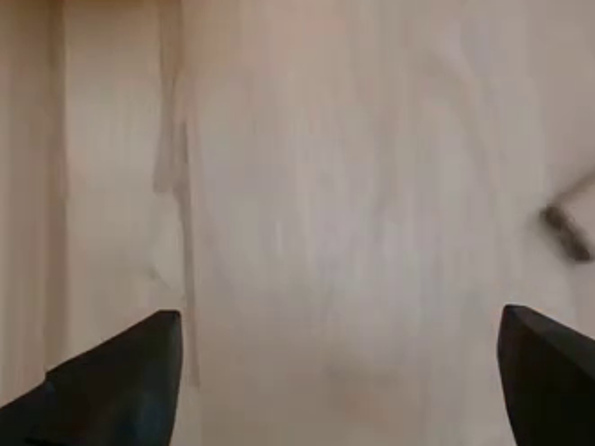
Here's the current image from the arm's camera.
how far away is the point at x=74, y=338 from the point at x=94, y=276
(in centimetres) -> Roughly 2.4 cm.
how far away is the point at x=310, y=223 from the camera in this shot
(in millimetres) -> 224 mm.
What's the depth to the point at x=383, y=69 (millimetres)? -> 236 mm from the camera.
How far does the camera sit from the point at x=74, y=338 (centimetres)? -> It's about 21.1 cm away.
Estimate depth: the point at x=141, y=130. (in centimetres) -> It's 22.6 cm away.
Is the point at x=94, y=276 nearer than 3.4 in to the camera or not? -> no
